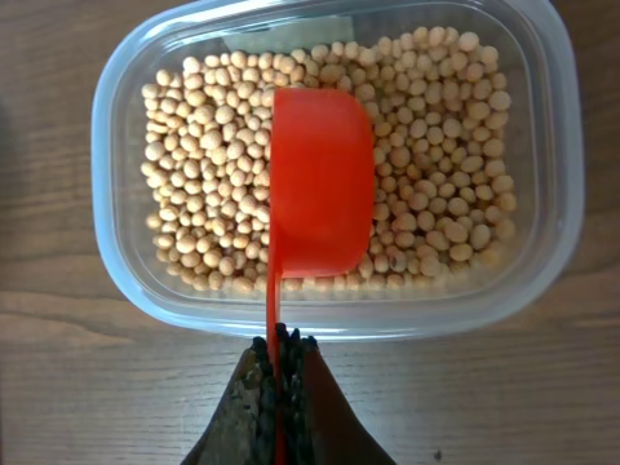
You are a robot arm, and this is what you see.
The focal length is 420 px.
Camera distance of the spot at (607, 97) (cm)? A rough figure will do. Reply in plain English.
The z-distance from the camera to the spot at (607, 97) is 19 cm.
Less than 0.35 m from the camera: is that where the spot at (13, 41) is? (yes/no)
yes
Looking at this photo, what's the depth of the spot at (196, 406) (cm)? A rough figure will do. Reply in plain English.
The range from the camera to the spot at (196, 406) is 22 cm.
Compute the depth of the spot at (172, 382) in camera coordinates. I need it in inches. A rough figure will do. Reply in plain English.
Relative to the camera, the spot at (172, 382) sits at a depth of 9 in.
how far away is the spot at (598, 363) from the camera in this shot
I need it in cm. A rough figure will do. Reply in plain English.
The depth of the spot at (598, 363) is 19 cm.
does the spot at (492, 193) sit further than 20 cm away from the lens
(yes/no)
no
